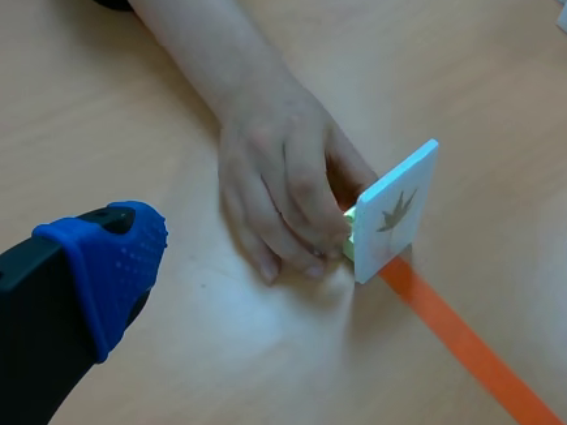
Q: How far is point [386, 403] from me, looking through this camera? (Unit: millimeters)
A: 276 mm
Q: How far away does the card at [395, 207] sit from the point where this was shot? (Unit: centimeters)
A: 27.0 cm
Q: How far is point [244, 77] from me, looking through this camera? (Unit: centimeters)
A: 33.1 cm
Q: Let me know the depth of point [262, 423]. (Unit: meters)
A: 0.271 m
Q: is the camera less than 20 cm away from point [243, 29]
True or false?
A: False
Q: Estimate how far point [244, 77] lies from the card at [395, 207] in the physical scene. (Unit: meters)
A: 0.134 m
